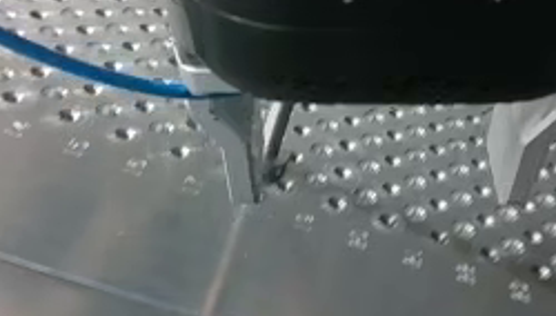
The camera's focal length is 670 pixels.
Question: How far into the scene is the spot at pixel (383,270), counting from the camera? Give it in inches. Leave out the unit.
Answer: 8.9

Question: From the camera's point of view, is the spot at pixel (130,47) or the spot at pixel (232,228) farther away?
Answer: spot at pixel (130,47)

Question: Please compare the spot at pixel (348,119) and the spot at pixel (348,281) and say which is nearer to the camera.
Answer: spot at pixel (348,281)

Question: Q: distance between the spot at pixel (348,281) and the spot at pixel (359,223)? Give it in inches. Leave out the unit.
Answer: 1.2

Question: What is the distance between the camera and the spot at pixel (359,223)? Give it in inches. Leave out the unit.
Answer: 9.5

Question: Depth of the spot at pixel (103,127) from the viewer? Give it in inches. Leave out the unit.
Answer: 9.7

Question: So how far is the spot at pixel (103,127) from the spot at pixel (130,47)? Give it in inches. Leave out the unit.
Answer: 2.5

